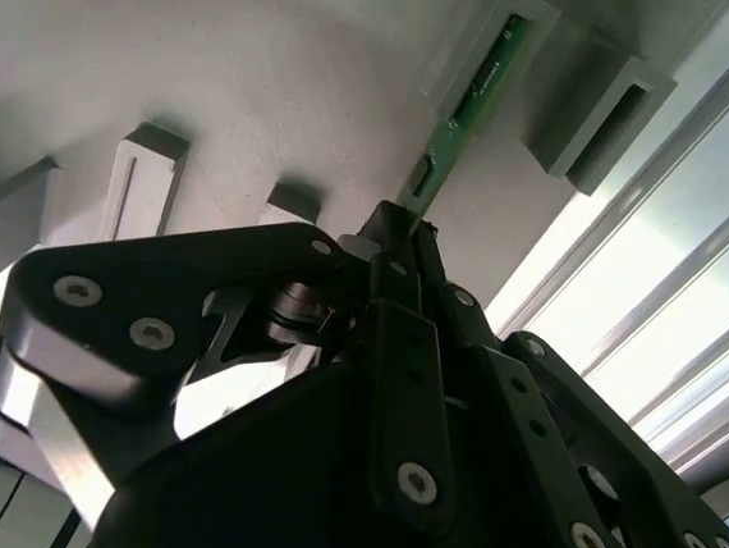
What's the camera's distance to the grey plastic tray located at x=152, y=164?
Roughly 0.156 m.

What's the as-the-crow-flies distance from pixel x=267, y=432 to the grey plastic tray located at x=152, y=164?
About 0.114 m, straight-line.

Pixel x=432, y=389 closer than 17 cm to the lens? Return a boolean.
True

